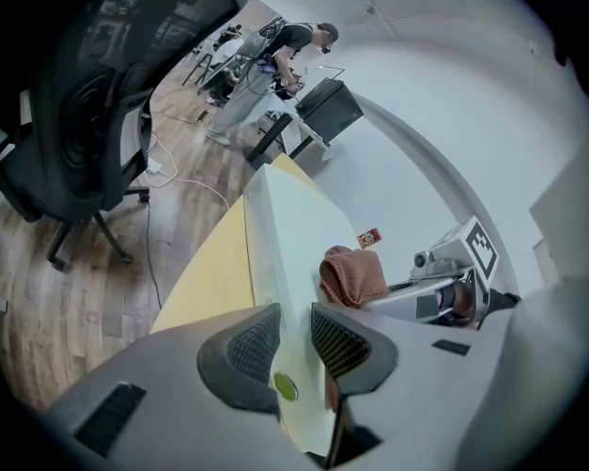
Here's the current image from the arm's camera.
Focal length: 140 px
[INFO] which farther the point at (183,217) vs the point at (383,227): the point at (383,227)
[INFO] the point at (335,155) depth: 151.0 centimetres
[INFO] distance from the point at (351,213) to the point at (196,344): 133.4 centimetres
